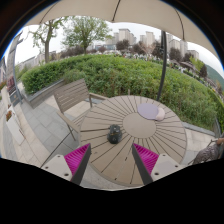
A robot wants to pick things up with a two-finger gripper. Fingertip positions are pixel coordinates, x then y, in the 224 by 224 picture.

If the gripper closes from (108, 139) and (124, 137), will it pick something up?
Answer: No

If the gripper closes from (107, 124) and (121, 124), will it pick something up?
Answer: No

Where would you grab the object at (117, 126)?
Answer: [[107, 132], [122, 133]]

